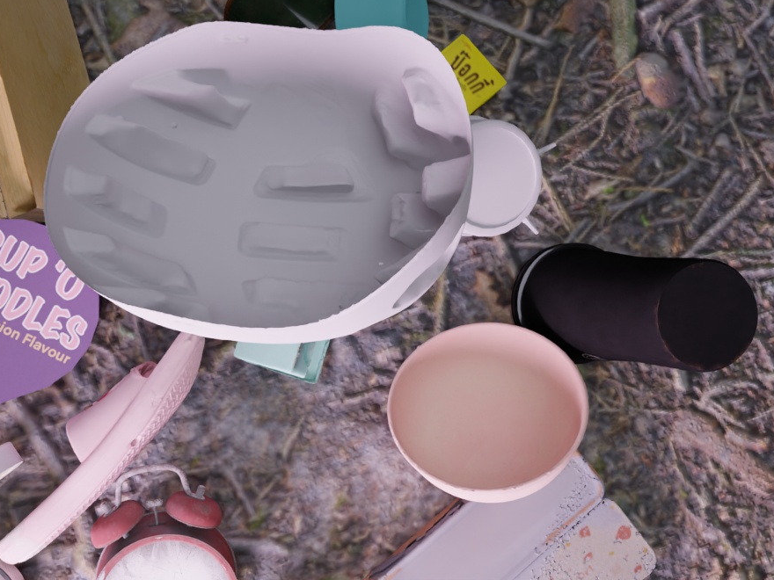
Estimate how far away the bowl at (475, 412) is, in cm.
64.8
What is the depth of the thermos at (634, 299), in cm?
61.8
